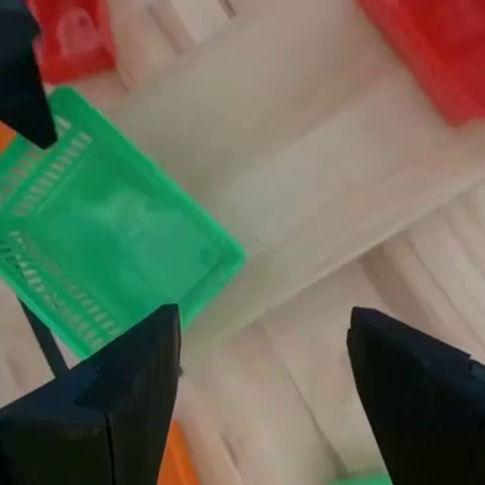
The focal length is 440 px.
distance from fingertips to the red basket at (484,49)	27 cm
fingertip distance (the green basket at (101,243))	24 cm
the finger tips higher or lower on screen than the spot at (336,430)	higher
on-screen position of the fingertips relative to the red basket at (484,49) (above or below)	below
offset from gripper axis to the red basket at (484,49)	right by 16 cm; up by 8 cm
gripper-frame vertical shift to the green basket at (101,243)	down by 6 cm
